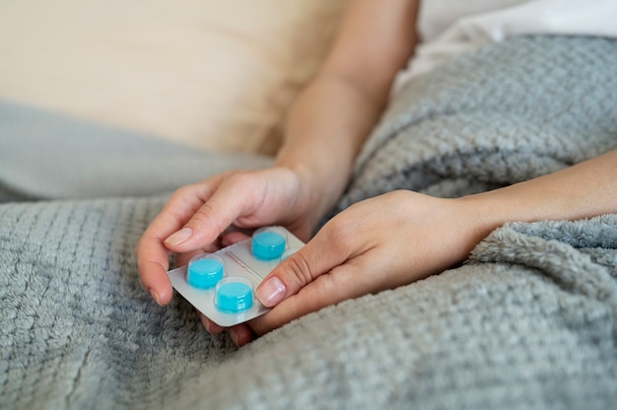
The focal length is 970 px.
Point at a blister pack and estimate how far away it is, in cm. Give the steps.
Position in the image: (234, 275)
Opposite edges: (190, 303), (295, 237)
Apparent span = sqrt((295 - 190)^2 + (303 - 237)^2) = 124 px
Physical span ≈ 6.7 cm
Depth = focal length * physical span / apparent span = 970 * 6.7 / 124 = 52.4 cm
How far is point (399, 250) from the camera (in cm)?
49.8
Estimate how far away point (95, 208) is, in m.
0.584
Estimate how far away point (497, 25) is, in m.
0.638
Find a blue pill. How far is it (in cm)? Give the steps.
Position in the image: (234, 297)
Opposite edges: (216, 297), (251, 296)
Apparent span = sqrt((251 - 216)^2 + (297 - 296)^2) = 35 px
Physical span ≈ 1.8 cm
Depth = focal length * physical span / apparent span = 970 * 1.8 / 35 = 49.9 cm
